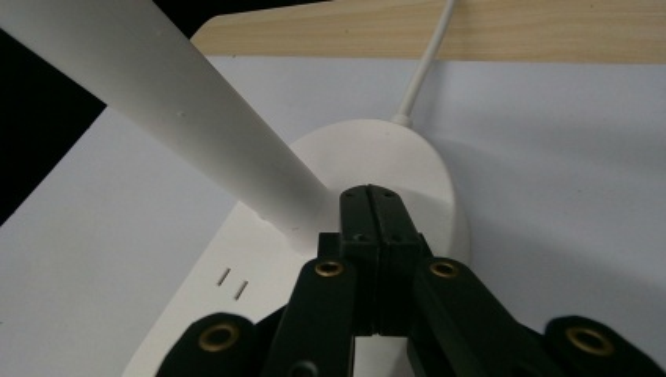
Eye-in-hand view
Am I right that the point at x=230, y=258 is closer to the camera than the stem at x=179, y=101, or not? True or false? false
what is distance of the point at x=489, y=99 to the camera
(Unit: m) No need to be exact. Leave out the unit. 0.16
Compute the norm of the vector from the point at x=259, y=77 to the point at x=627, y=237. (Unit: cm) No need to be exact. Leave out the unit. 25
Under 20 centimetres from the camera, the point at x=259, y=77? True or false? false
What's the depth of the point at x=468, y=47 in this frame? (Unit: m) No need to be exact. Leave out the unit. 0.21
